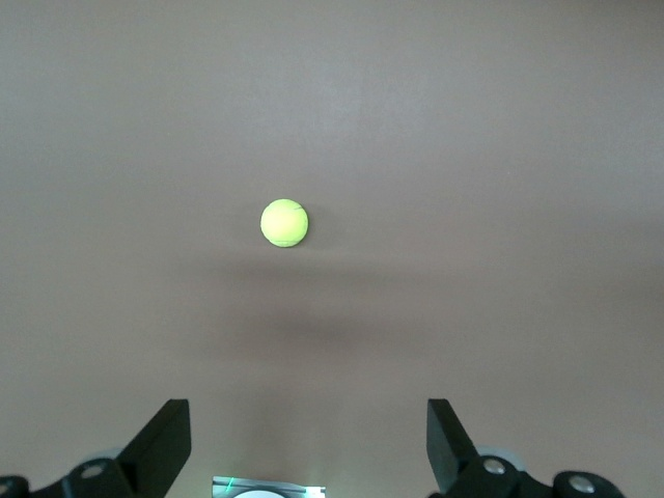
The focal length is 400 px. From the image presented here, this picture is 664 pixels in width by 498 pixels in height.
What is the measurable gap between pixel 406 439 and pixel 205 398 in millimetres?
338

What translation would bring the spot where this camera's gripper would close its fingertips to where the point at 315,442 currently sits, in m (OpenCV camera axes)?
(-0.022, 0.254, 0.505)

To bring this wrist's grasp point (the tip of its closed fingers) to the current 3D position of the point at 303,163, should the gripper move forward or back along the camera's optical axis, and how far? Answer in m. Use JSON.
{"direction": "forward", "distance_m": 0.414}

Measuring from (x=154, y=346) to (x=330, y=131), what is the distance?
432 mm

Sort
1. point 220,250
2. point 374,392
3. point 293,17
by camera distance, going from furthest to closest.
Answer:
point 374,392 → point 220,250 → point 293,17

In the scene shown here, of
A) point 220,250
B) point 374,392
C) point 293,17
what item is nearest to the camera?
point 293,17

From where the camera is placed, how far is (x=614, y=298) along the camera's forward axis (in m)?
0.612

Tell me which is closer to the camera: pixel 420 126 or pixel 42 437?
pixel 420 126

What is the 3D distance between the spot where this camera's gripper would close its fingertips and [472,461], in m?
0.072

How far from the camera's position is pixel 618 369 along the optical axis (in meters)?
0.637

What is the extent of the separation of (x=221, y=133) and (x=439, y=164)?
0.314 meters

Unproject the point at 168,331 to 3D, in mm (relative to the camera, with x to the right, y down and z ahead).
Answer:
(-263, 123, 632)

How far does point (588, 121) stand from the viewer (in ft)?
1.839

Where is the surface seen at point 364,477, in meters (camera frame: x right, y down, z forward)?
(0.050, 0.383, 0.683)

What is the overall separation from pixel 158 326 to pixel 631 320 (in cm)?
73.9

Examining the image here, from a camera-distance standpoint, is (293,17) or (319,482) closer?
(293,17)

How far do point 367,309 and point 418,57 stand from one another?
14.48 inches

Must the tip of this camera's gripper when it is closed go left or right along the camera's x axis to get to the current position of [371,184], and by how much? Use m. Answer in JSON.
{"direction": "right", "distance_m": 0.064}

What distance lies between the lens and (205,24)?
1.774 ft

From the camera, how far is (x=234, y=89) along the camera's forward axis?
21.96 inches

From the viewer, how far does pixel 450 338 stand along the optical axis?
2.063ft

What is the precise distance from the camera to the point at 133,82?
0.557 metres

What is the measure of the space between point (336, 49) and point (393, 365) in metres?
0.475

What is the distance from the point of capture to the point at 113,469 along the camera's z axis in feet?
0.344

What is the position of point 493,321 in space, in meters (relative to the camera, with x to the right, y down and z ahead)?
(0.246, 0.105, 0.622)

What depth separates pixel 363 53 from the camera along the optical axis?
1.791ft

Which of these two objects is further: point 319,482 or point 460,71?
point 319,482
